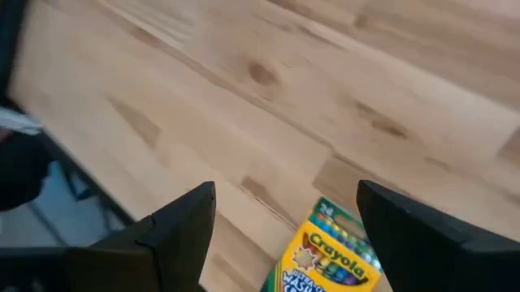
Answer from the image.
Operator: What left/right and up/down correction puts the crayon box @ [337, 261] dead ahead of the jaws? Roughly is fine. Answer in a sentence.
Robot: The sideways and vertical offset from the gripper's axis to the crayon box @ [337, 261] is 0.05 m to the right and 0.11 m down.
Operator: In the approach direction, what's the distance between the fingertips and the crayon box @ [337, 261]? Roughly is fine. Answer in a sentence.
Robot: The forward distance from the fingertips along the approach axis to the crayon box @ [337, 261] is 0.08 m.
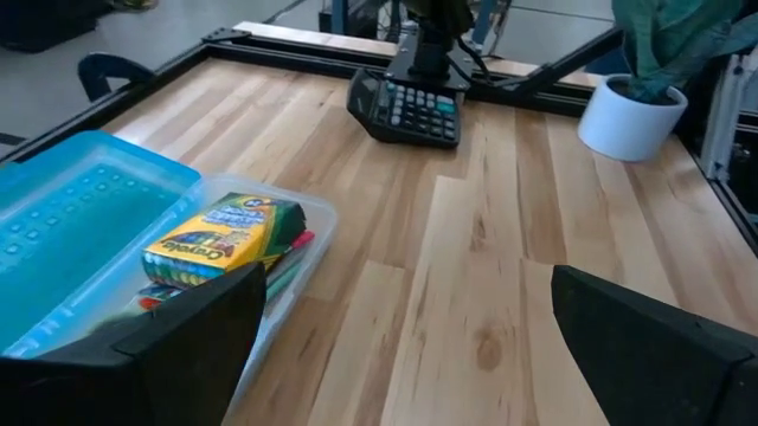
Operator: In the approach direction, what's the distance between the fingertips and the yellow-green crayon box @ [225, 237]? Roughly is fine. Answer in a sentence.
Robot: The forward distance from the fingertips along the approach axis to the yellow-green crayon box @ [225, 237] is 0.16 m.
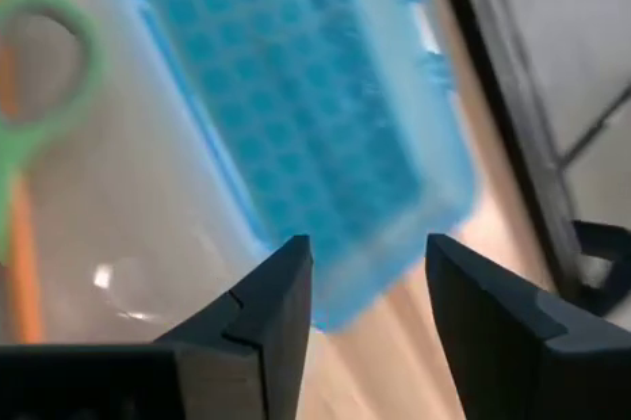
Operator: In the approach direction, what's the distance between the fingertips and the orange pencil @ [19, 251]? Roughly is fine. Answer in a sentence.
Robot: The forward distance from the fingertips along the approach axis to the orange pencil @ [19, 251] is 0.04 m.
